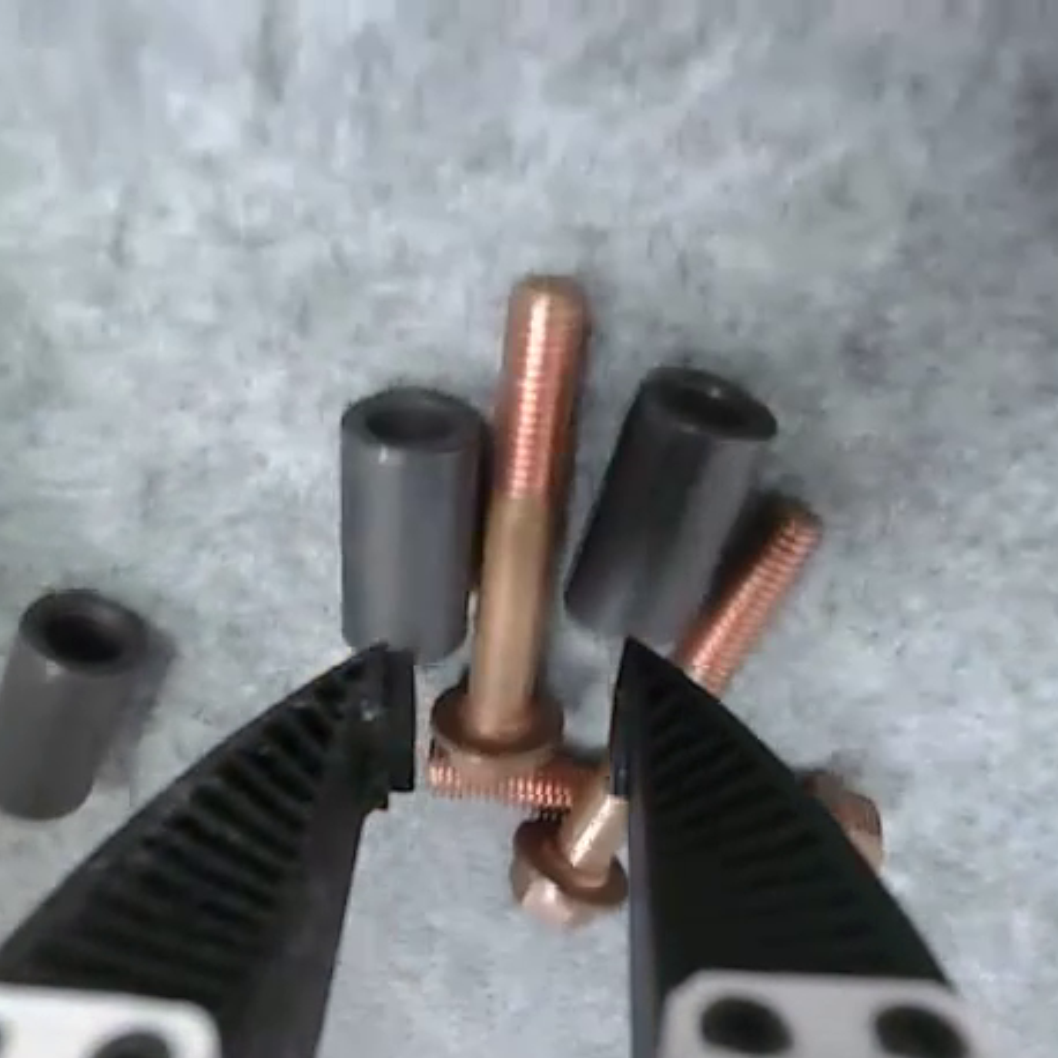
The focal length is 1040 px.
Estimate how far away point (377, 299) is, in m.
0.127
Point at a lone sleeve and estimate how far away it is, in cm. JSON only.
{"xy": [63, 701], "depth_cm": 14.4}
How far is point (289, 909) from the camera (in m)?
0.092
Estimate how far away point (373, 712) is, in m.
0.119
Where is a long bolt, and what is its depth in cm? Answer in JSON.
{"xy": [523, 486], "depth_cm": 13.4}
